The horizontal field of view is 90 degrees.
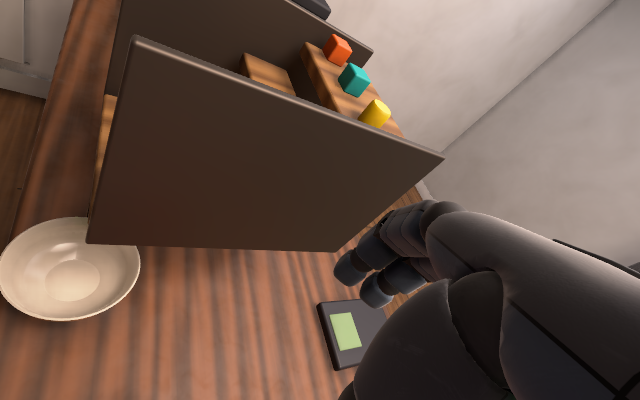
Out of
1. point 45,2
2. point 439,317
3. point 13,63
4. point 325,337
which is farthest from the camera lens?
point 13,63

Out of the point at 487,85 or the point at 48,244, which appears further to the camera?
the point at 487,85

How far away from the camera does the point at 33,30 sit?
4.073ft

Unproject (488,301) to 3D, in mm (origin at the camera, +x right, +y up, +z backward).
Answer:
(33, -20, -63)

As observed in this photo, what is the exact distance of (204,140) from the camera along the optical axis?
0.255m

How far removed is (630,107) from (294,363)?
8.560 feet

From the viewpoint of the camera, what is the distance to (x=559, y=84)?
2330 millimetres

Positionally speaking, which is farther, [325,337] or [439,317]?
[325,337]

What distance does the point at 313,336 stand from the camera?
0.624 metres

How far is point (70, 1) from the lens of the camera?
120.2 centimetres

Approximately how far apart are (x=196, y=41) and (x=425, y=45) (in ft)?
6.367

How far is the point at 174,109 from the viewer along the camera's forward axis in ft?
0.739

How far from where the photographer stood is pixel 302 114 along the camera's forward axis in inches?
10.33

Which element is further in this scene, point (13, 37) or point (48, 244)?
point (13, 37)

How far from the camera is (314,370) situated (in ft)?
1.912

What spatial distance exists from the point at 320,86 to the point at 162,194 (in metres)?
0.226

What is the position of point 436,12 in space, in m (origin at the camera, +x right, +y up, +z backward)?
(0.669, 1.077, -1.840)

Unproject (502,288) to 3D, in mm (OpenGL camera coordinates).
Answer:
(36, -18, -64)

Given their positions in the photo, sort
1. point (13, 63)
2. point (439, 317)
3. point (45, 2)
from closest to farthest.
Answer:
point (439, 317)
point (45, 2)
point (13, 63)

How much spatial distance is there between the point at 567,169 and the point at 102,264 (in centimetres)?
270.9

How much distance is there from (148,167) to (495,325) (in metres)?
0.270

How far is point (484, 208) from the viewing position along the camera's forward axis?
2.641 meters

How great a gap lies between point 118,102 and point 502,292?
0.783 feet
